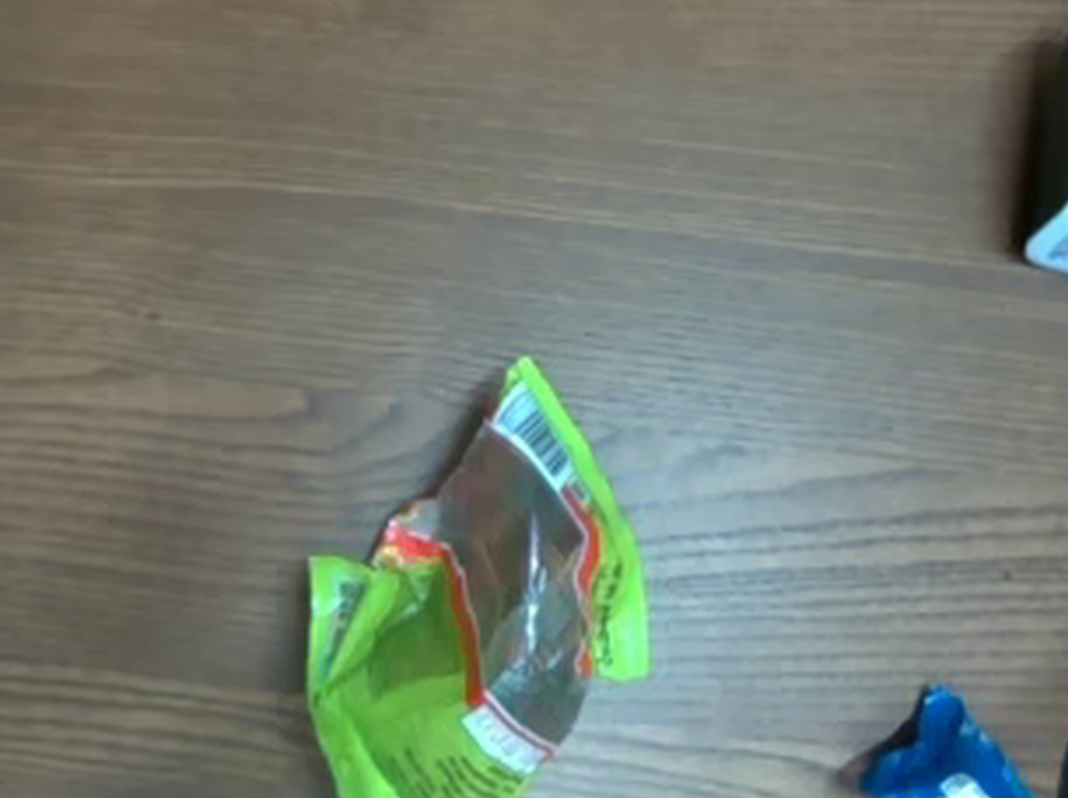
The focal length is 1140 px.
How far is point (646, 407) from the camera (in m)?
0.488
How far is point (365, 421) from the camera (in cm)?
48.1
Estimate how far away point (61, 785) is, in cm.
44.0
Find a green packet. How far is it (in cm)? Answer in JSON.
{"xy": [470, 624], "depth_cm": 40.4}
